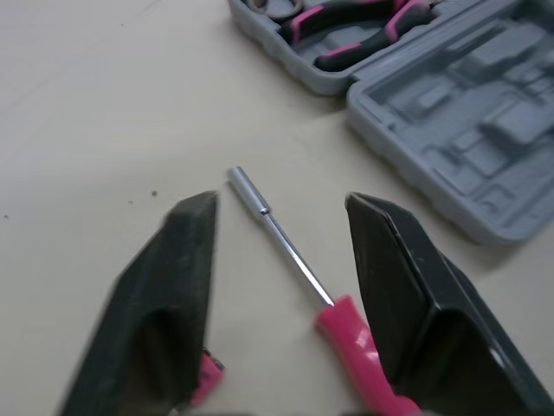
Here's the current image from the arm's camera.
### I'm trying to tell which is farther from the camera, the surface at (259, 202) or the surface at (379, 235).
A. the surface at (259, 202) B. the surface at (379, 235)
A.

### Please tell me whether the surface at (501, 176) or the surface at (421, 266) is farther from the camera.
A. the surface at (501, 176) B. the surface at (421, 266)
A.

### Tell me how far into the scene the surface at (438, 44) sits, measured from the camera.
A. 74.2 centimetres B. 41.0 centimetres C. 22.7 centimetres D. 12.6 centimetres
C.

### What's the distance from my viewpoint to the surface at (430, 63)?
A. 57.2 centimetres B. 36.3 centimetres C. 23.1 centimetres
C.

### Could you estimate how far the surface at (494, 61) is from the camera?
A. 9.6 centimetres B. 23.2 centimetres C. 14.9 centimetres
B.

